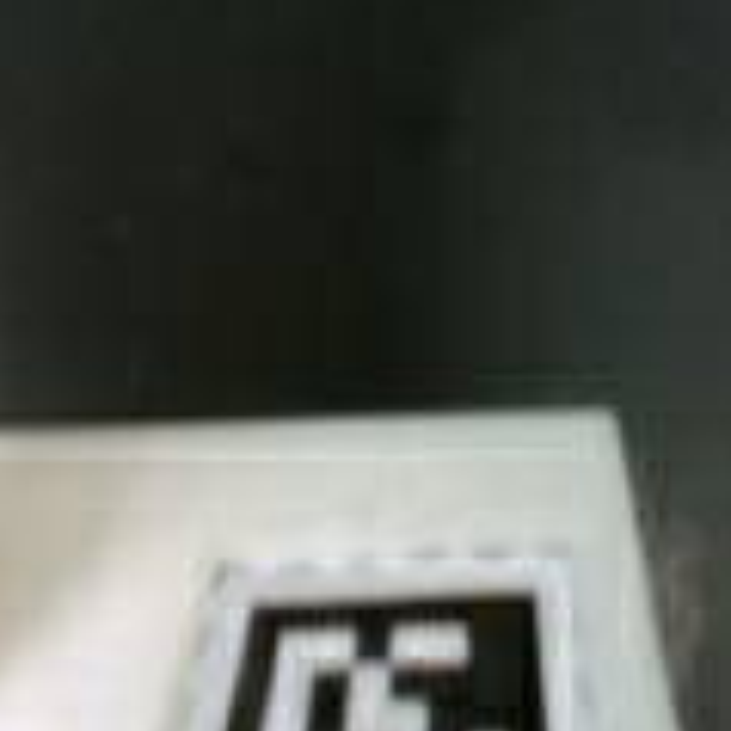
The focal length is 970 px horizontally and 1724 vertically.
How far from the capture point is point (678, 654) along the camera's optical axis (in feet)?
0.461

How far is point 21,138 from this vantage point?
0.430 ft

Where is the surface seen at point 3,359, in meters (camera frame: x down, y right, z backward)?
(0.000, -0.049, -0.139)

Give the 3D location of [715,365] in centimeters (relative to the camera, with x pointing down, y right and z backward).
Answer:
(0.0, 4.8, -13.0)

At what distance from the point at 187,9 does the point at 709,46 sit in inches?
2.60

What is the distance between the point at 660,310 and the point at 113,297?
74mm

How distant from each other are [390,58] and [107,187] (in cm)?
3.8

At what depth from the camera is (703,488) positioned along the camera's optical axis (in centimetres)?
13.4

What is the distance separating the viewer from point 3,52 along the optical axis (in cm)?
12.9

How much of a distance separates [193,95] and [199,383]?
2.3cm

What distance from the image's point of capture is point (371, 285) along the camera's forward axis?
131 millimetres

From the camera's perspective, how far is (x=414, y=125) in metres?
0.126

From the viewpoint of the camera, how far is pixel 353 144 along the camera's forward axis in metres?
0.127

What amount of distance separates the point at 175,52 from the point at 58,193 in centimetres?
1.9

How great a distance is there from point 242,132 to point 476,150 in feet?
0.099

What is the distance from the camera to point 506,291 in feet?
0.426

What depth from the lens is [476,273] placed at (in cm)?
13.0

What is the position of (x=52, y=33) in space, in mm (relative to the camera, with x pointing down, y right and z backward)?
(-23, -39, -128)
